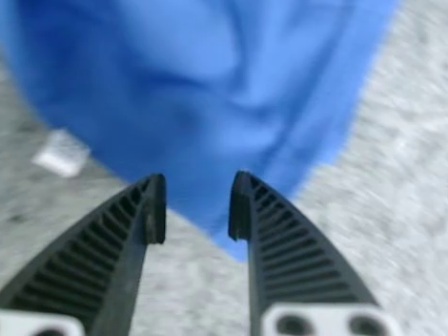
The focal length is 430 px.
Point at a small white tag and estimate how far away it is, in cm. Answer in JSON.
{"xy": [61, 154], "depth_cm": 16.9}
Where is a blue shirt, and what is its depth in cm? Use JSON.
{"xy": [191, 21], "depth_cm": 17.4}
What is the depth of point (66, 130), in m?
0.170
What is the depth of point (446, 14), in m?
0.181
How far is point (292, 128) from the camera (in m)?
0.171
